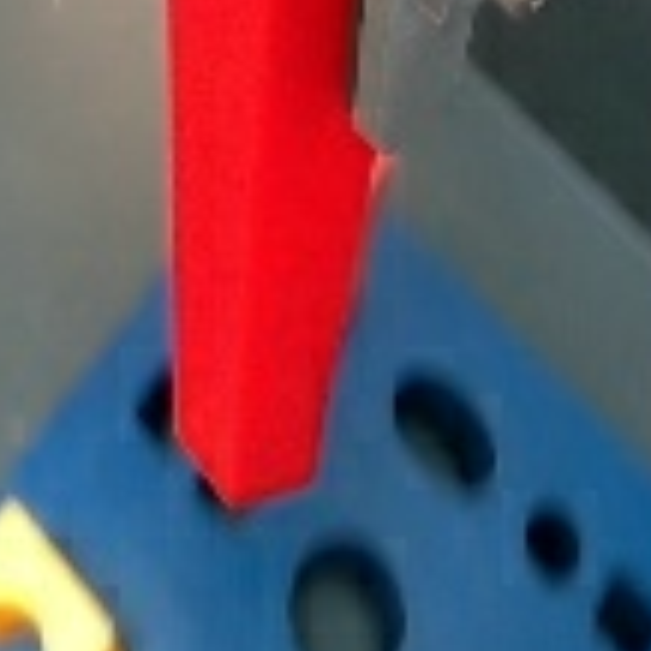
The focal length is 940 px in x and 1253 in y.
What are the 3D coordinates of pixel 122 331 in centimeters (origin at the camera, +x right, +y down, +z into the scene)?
(-8.3, 0.2, 38.1)

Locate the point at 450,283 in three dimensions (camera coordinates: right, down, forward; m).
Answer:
(0.052, -0.014, 0.402)

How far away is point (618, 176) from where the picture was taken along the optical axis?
0.47 meters

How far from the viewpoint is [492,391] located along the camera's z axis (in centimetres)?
39.1

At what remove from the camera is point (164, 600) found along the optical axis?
0.35m

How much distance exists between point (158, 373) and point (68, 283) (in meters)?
0.09

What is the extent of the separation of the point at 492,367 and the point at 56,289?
0.660 ft

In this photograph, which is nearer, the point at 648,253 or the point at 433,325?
the point at 433,325

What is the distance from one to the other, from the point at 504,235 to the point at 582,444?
0.346ft

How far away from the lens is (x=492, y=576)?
0.37 meters

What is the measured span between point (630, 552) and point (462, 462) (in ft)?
0.24

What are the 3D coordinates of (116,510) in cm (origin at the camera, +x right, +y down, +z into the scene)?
(-8.0, 5.3, 36.1)

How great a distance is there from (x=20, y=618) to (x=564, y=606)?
0.20m

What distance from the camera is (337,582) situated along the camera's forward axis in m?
0.41

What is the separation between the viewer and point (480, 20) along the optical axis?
478 millimetres

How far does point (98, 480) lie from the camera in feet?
1.19

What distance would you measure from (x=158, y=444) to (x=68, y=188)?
120 millimetres

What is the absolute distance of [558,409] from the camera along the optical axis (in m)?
0.39

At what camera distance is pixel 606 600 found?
0.39 meters

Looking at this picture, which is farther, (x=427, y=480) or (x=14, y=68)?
(x=14, y=68)

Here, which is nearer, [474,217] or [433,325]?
[433,325]
